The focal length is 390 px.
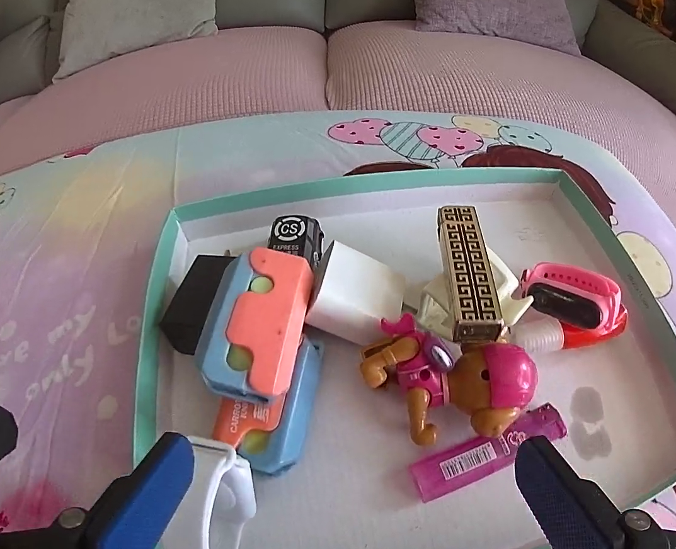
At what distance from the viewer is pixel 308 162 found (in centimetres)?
31.7

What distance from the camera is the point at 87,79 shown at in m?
0.582

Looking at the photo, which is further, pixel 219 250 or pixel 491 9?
pixel 491 9

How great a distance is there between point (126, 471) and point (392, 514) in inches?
5.32

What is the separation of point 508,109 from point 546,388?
41.3 centimetres

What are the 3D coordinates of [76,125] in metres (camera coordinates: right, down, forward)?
(-0.384, -0.234, 0.449)

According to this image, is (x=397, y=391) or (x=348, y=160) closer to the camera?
(x=397, y=391)

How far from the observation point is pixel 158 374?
183 millimetres

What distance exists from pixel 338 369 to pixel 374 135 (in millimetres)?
239

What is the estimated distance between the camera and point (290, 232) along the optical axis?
21.8 cm

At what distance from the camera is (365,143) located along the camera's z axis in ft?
1.094

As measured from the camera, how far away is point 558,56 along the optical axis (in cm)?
64.5

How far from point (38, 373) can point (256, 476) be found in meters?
0.171

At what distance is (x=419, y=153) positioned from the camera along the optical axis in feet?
1.056

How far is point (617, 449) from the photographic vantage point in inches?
6.04

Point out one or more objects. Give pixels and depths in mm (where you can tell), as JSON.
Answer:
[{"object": "white plug block", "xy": [353, 291], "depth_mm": 182}, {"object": "pink watch", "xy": [574, 298], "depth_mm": 171}, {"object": "white strap", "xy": [221, 509]}, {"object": "magenta lighter", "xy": [482, 455], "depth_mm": 151}, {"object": "black adapter", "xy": [189, 307], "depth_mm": 188}, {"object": "toy pup", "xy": [460, 383], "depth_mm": 157}]

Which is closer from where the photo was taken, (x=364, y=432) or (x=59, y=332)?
(x=364, y=432)

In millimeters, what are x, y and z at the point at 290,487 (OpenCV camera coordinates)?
(-23, 96, 156)
